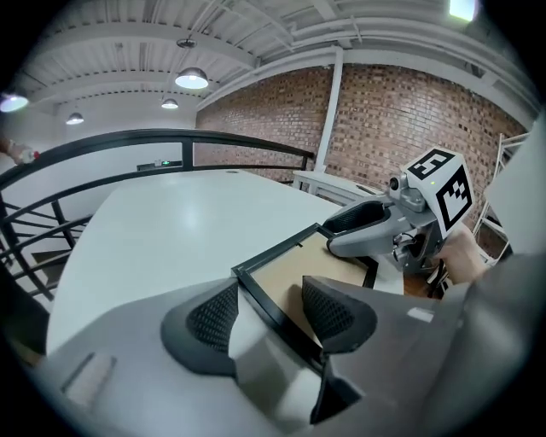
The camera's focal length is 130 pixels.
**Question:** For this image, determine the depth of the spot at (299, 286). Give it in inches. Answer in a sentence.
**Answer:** It's 4.3 inches away.

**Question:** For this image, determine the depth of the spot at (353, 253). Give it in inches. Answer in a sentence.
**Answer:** It's 5.2 inches away.

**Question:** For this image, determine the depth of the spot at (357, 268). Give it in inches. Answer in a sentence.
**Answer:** It's 4.8 inches away.

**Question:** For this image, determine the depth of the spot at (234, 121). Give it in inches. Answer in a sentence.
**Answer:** It's 106.5 inches away.

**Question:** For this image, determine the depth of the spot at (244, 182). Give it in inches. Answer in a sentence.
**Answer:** It's 19.2 inches away.

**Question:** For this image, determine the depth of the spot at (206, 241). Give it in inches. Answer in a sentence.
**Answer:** It's 6.8 inches away.

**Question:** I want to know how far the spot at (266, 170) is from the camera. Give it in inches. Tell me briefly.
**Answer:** About 95.8 inches from the camera.

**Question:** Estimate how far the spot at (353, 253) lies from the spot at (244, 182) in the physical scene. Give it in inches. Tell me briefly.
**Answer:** Looks like 17.6 inches.

